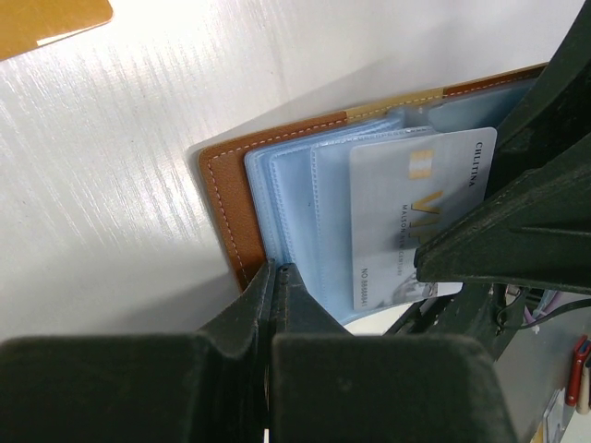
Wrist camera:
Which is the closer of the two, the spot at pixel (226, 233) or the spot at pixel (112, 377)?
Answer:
the spot at pixel (112, 377)
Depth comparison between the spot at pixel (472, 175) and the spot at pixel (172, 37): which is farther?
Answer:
the spot at pixel (472, 175)
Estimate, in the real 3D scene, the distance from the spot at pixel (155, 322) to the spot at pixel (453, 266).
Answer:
10.8 centimeters
